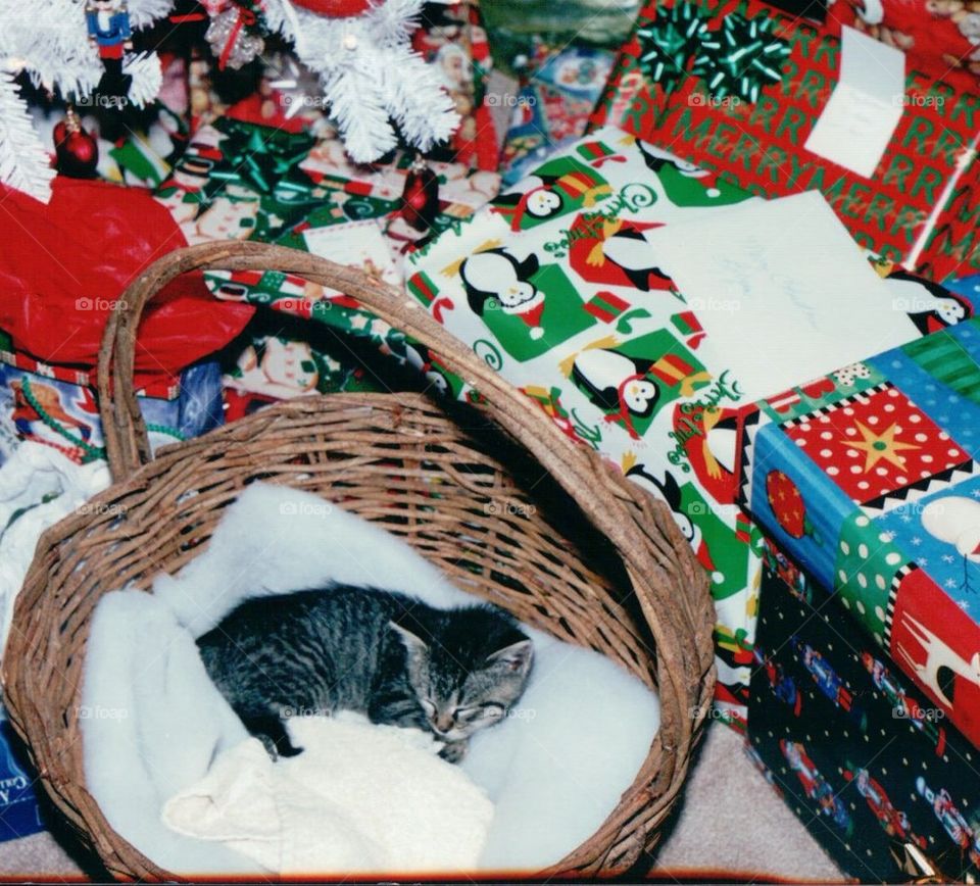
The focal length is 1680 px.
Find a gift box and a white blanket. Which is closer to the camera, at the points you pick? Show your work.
Gift box: at (306, 203), depth ≈ 137.3 cm
White blanket: at (196, 725), depth ≈ 115.4 cm
Compare the depths: 115.4 < 137.3
Answer: white blanket
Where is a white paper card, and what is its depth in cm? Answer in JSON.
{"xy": [780, 291], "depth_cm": 116.7}
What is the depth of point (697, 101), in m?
1.31
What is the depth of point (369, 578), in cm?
125.2
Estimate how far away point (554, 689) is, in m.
1.19
